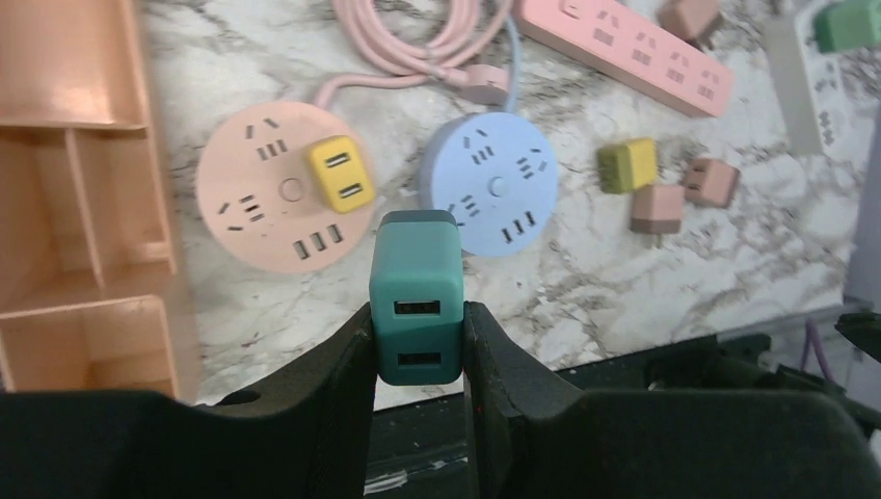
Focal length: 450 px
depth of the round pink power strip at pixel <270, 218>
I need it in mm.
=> ~280mm
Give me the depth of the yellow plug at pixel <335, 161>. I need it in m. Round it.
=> ~0.24m
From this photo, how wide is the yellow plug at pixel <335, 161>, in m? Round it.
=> ~0.03m
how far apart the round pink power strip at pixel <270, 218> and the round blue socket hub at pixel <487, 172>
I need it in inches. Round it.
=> ~6in
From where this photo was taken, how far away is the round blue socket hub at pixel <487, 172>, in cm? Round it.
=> ~33cm
